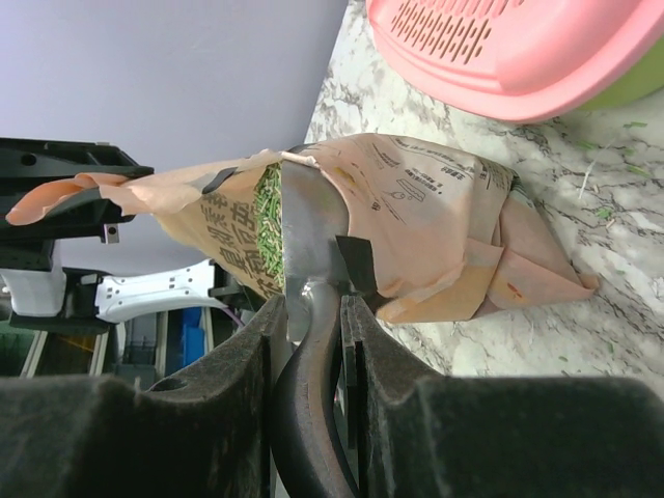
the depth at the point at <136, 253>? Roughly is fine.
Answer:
86 cm.
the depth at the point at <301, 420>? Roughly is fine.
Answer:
8 cm.
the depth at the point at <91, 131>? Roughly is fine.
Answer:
68 cm.
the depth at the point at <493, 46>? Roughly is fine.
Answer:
21 cm.
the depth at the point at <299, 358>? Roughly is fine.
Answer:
11 cm.
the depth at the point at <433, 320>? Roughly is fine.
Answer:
28 cm.
